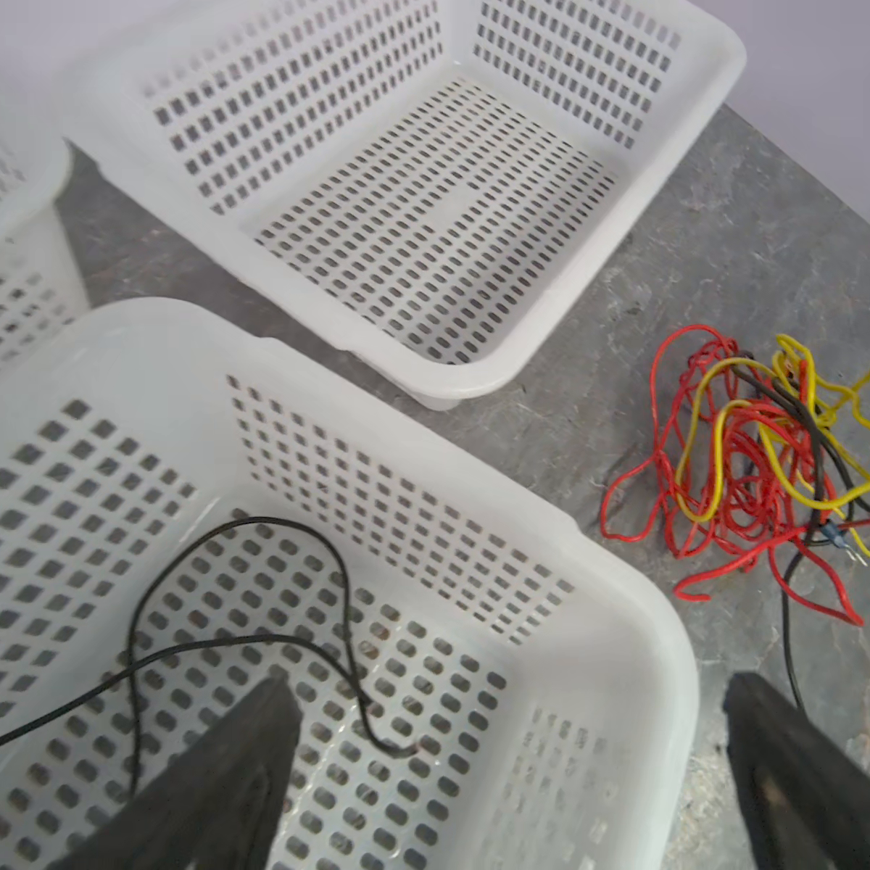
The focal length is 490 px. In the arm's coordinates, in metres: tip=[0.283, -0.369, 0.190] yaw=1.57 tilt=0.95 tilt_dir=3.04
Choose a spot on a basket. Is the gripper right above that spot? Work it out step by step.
Basket: at (444, 466)
Where the gripper would land: (449, 705)
Error right in the image ≈ -0.011 m
Error up in the image ≈ 0.075 m
Image right, in the arm's axes = (cos(yaw), sin(yaw)) = (cos(1.57), sin(1.57)) = (0.001, 1.000)
Image up, in the arm's axes = (-sin(yaw), cos(yaw)) = (-1.000, 0.001)
Move = error right × image right + error up × image up = -0.011 × (0.001, 1.000) + 0.075 × (-1.000, 0.001) = (-0.075, -0.011) m
New position = tip + move = (0.283, -0.369) + (-0.075, -0.011) = (0.208, -0.380) m
Distance to move = √((-0.075)² + (-0.011)²) = 0.076 m
Lined up (within 0.02 m)? 0.076 ≥ 0.02, so no
